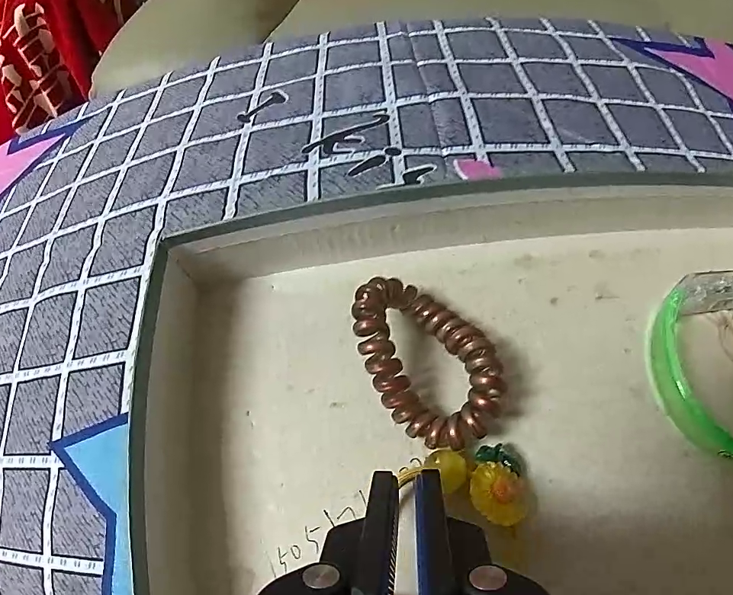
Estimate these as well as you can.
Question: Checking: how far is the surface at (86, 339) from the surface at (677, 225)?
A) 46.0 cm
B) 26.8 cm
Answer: B)

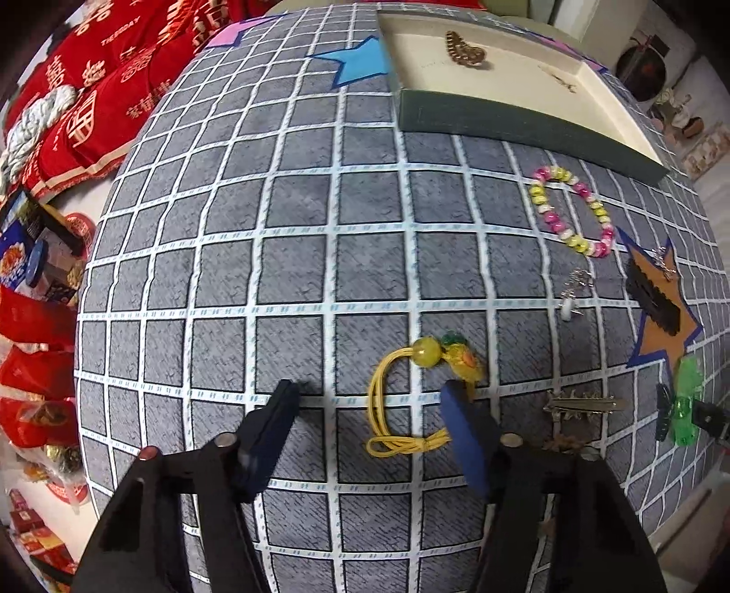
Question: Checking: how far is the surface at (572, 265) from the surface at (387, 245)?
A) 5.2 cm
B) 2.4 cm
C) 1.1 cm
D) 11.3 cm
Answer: D)

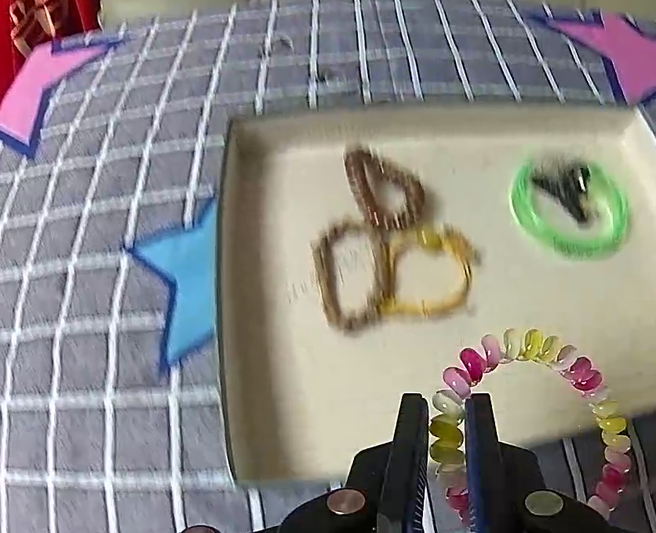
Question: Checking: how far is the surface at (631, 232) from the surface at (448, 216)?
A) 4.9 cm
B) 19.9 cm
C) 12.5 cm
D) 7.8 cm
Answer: C)

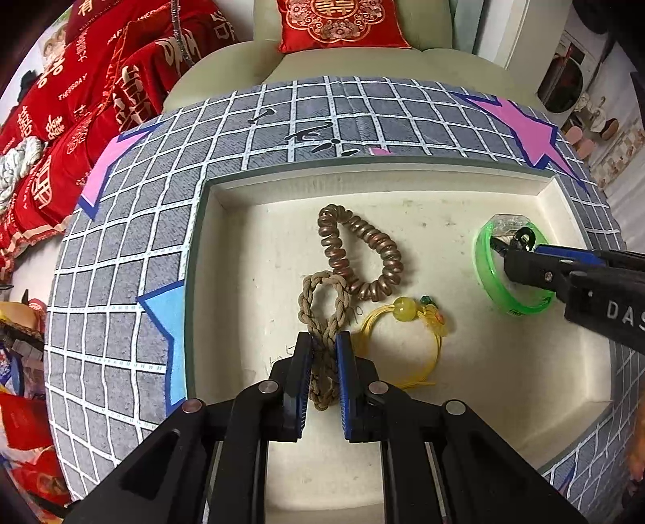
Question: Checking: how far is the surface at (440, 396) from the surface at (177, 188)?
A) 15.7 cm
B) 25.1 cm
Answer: B)

